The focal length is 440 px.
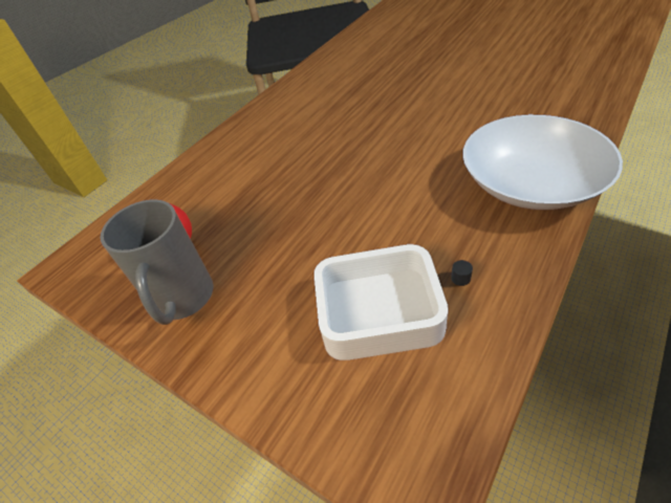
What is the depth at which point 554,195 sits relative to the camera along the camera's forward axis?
525 millimetres

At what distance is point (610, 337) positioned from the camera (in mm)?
1093

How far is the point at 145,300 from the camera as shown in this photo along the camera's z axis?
15.62 inches

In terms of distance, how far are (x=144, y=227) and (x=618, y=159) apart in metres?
0.530

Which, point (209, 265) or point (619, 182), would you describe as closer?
point (209, 265)

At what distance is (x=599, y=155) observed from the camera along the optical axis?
0.527 meters

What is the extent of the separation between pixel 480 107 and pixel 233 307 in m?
0.486

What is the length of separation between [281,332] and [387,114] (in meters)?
0.417

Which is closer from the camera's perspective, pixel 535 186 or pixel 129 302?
pixel 129 302

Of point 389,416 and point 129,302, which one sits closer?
point 389,416

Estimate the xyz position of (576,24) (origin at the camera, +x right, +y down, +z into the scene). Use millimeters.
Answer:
(455, -429, 829)

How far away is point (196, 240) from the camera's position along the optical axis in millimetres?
559

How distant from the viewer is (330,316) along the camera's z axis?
450 millimetres

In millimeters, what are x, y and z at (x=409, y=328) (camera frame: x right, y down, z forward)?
(66, 69, 392)

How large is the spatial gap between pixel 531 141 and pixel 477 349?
1.043 ft

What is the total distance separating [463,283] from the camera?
45.5 centimetres

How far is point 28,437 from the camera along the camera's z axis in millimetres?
1114
